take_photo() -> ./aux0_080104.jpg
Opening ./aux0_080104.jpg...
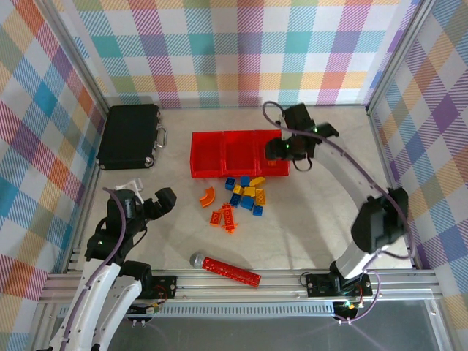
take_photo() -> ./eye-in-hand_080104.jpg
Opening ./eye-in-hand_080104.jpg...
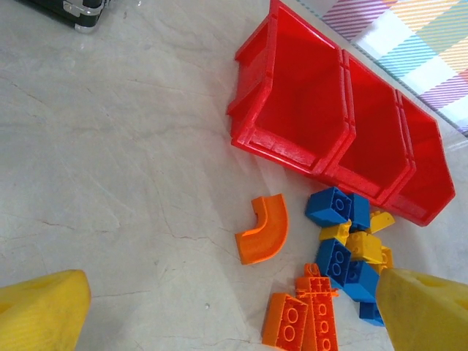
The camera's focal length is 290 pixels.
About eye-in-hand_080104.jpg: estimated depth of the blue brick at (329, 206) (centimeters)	32
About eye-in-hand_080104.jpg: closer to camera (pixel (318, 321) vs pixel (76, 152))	pixel (76, 152)
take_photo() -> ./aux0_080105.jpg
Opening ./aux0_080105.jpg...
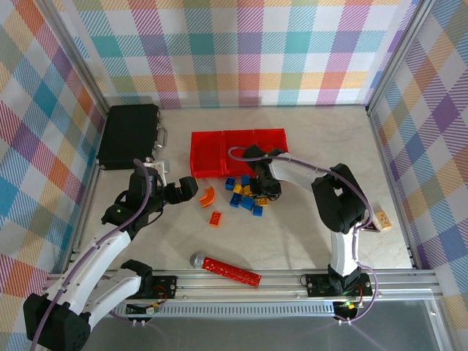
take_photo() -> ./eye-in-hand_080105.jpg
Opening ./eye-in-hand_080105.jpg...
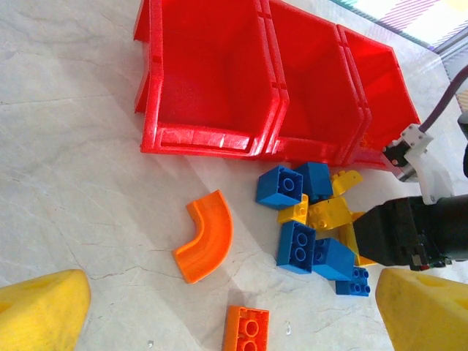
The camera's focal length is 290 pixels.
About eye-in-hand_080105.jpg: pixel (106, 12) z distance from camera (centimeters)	31
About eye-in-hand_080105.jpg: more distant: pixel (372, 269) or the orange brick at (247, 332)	pixel (372, 269)
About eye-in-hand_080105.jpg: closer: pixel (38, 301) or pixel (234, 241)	pixel (38, 301)
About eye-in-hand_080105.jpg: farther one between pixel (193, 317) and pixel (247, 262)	pixel (247, 262)
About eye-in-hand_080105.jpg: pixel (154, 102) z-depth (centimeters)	23
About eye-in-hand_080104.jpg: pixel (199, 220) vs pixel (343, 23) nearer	pixel (199, 220)
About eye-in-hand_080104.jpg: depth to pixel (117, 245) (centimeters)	23
